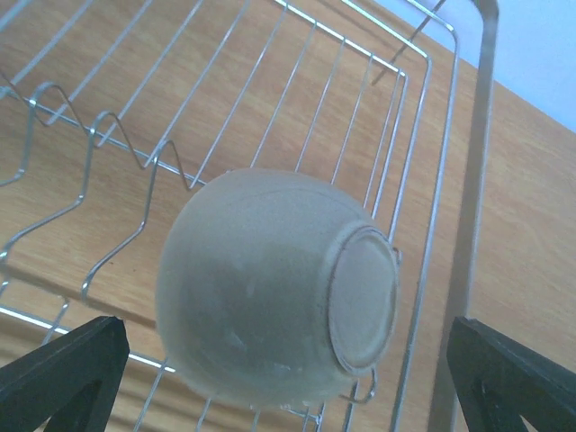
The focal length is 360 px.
<question>What's nearer the camera in this picture, the pale beige bowl at (276, 294) or the dish rack at (379, 67)?</question>
<answer>Going with the pale beige bowl.</answer>
<question>Jaw opening for the pale beige bowl at (276, 294)?</question>
<answer>That'd be about 10.3 centimetres.</answer>
<question>How far do you reckon the dish rack at (379, 67) is from the pale beige bowl at (276, 294)?</question>
<answer>I get 31.5 centimetres.</answer>
